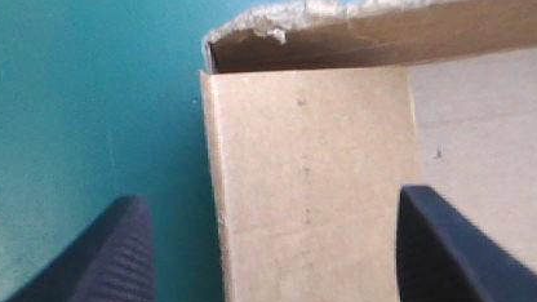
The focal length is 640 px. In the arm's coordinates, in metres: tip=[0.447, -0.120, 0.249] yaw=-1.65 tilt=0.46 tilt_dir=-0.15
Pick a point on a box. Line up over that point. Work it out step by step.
Box: pixel (522, 92)
Going straight down, the gripper lands at: (256, 173)
Gap right in the picture ~ 0.123 m
Gap up in the picture ~ 0.034 m
Picture right, in the arm's axes = (cos(yaw), sin(yaw)) = (cos(-1.65), sin(-1.65)) = (-0.079, -0.997)
Picture up, in the arm's axes = (-sin(yaw), cos(yaw)) = (0.997, -0.079)
Move = gap right * picture right + gap up * picture up = 0.123 * (-0.079, -0.997) + 0.034 * (0.997, -0.079) = (0.024, -0.125) m
Target = tip + move = (0.447, -0.120) + (0.024, -0.125) = (0.471, -0.245) m
Length of the move = sqrt(0.024**2 + (-0.125)**2) = 0.127 m
Lined up to begin with (within 0.02 m)? 0.127 >= 0.02, so no
